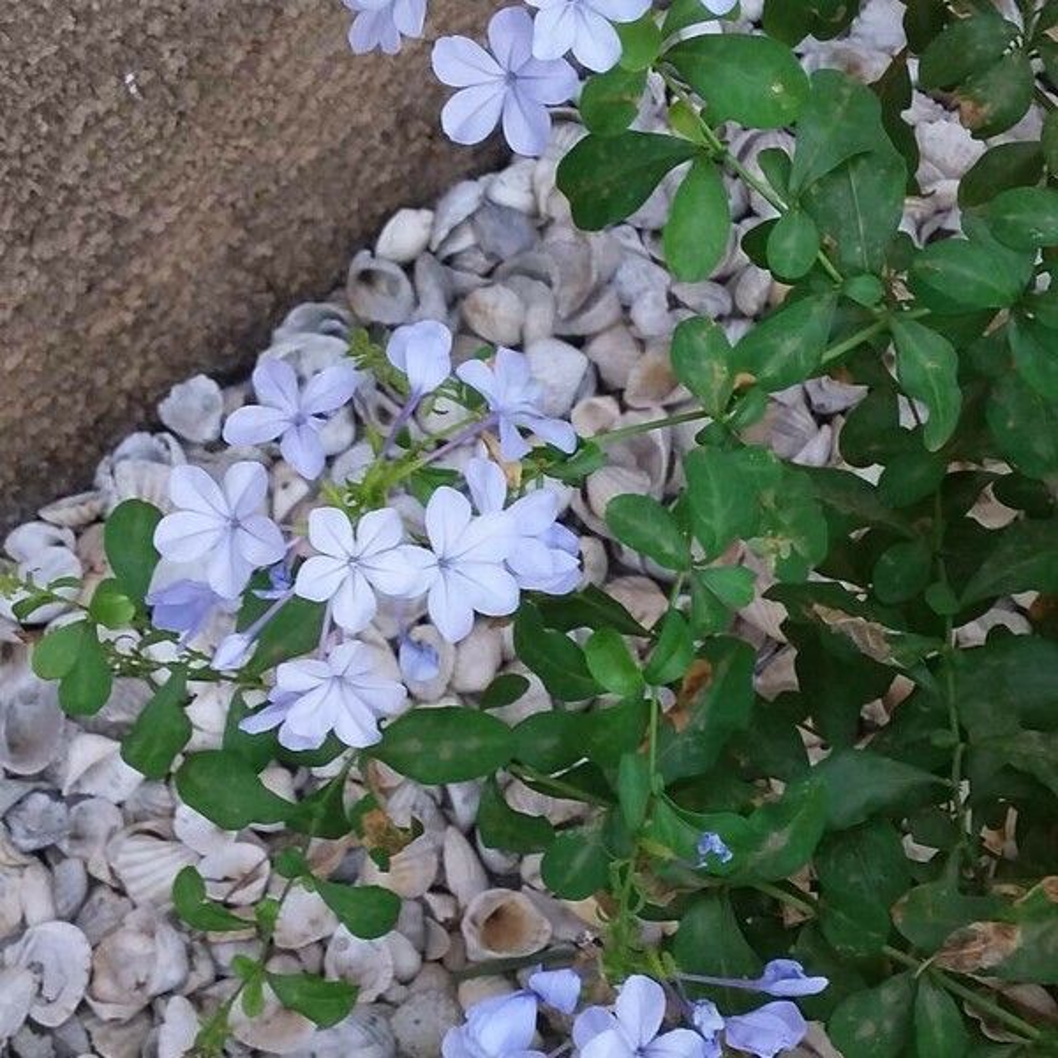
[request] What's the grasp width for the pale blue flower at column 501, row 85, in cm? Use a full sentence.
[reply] To fit around the pale blue flower at column 501, row 85, the fingers should spread 2.8cm.
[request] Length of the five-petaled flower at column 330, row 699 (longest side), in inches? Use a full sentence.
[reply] The overall length of the five-petaled flower at column 330, row 699 works out to 1.3in.
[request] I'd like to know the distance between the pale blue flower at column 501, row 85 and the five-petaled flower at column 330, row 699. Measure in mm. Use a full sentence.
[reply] The direct distance between the pale blue flower at column 501, row 85 and the five-petaled flower at column 330, row 699 works out to 127mm.
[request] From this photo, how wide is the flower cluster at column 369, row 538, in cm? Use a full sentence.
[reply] Side to side, the width of the flower cluster at column 369, row 538 is about 8.2cm.
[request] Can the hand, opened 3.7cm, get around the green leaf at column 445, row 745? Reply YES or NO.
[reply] YES
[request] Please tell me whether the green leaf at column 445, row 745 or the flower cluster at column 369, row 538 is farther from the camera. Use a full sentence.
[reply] Given the green leaf at column 445, row 745 and the flower cluster at column 369, row 538, the farther one from the lens is the green leaf.
